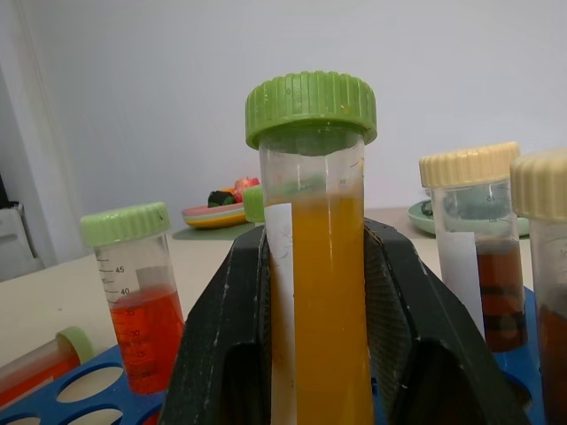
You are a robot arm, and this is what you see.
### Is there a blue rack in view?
Yep.

